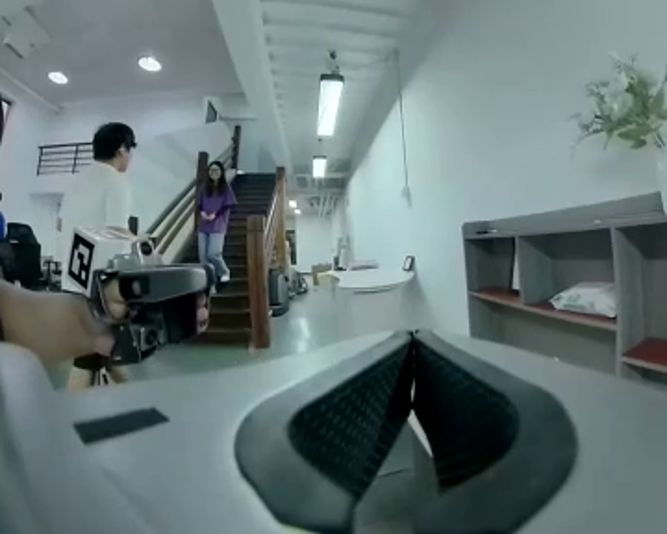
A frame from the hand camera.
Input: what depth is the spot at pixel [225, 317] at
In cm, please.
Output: 302.4cm
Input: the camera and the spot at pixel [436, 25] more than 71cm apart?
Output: Yes
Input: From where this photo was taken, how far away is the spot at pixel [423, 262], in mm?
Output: 1772mm
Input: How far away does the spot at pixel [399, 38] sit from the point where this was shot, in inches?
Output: 66.9in
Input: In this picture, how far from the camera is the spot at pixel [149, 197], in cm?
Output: 349.5cm
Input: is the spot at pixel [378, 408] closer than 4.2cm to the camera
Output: No
